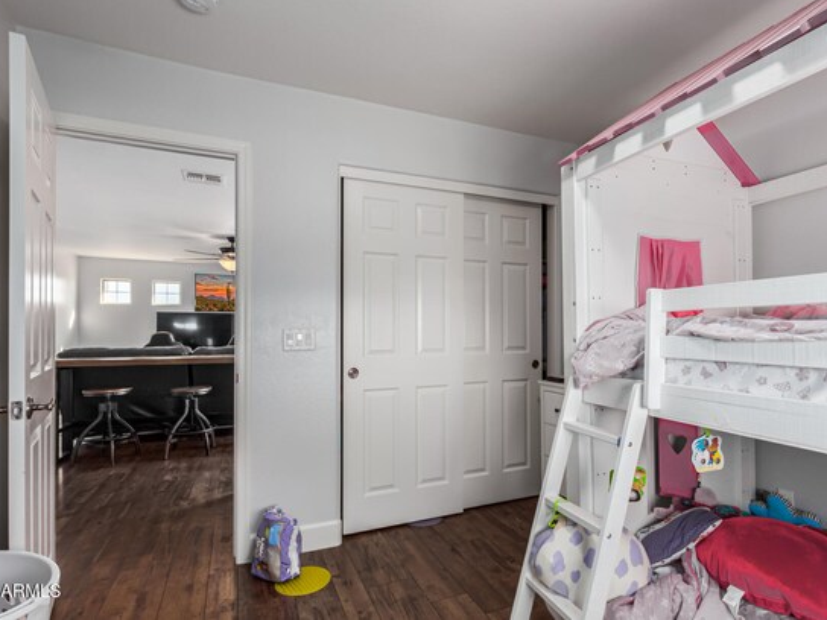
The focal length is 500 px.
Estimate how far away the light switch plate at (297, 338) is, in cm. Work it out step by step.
Endpoints: (282, 340), (315, 340)
Physical span ≈ 17.3 cm
Span in the image = 315 - 282 = 33 px
Distance = focal length · physical span / span in the image = 500 · 17.3 / 33 = 262.1 cm
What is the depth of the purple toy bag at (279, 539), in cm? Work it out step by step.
Endpoints: (277, 505), (272, 583)
Physical span ≈ 35.1 cm
Span in the image = √((277 - 272)² + (583 - 505)²) = 78 px
Distance = focal length · physical span / span in the image = 500 · 35.1 / 78 = 225.0 cm
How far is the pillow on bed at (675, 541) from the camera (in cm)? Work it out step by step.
Endpoints: (646, 554), (721, 516)
Physical span ≈ 29.9 cm
Span in the image = √((721 - 646)² + (554 - 516)²) = 84 px
Distance = focal length · physical span / span in the image = 500 · 29.9 / 84 = 178.0 cm
